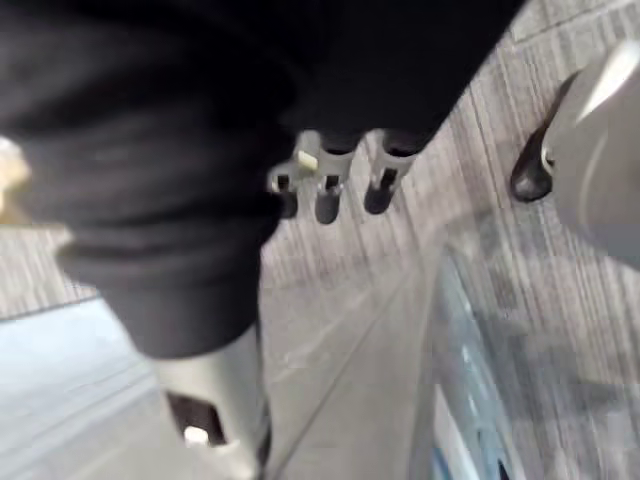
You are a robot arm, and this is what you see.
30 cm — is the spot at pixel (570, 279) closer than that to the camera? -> Nope.
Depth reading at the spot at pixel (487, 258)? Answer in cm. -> 55.4 cm.
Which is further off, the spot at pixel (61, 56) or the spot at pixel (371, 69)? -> The spot at pixel (371, 69).
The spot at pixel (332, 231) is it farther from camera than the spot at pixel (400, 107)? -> Yep.
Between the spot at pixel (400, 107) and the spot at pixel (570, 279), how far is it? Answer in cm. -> 60.8 cm.
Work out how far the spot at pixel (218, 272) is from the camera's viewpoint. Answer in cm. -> 5.5 cm.
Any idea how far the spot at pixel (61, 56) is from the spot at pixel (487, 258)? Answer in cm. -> 62.8 cm.
